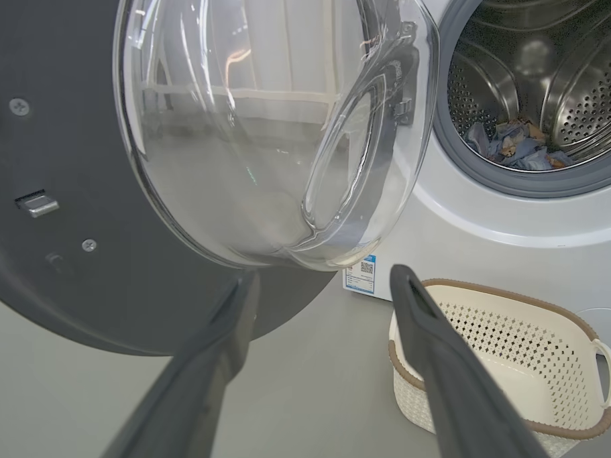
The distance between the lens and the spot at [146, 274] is 20.9 centimeters.
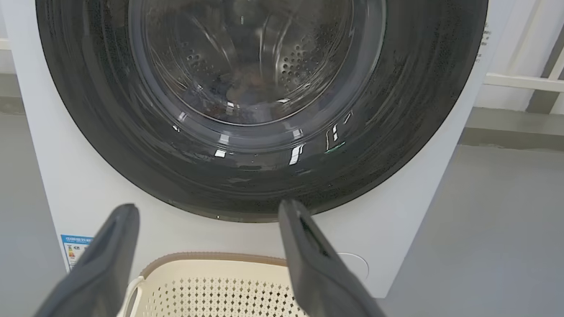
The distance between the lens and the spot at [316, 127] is 45.7 centimeters.
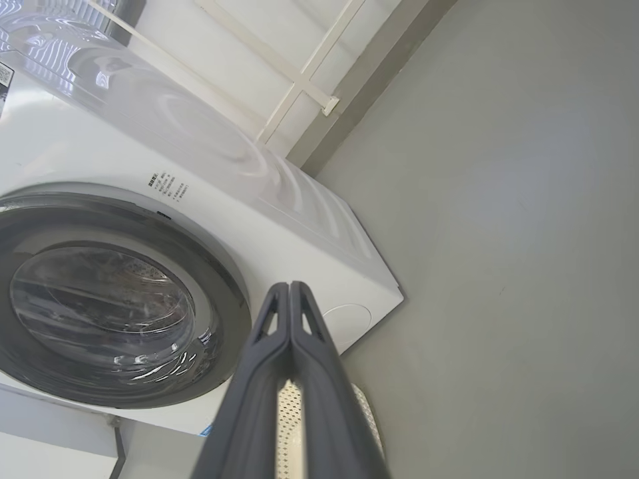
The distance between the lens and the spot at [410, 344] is 56.6 centimeters.
